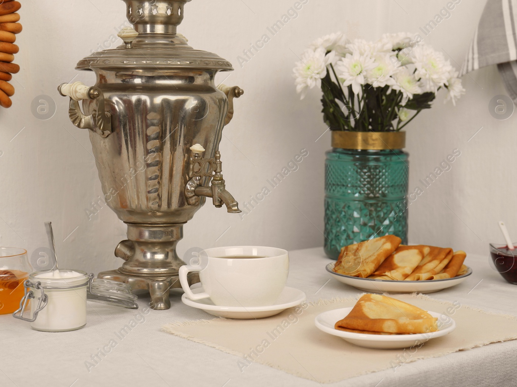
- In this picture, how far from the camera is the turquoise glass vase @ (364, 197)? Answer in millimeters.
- About 1452 millimeters.
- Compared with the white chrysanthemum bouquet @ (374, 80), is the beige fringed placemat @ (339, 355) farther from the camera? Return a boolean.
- False
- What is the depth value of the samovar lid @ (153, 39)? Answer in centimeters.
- About 119.7 centimeters.
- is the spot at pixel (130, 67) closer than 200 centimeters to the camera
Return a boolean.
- True
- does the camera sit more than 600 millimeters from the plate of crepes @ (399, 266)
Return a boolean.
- True
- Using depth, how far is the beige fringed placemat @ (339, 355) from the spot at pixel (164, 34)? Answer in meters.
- About 0.459 meters.
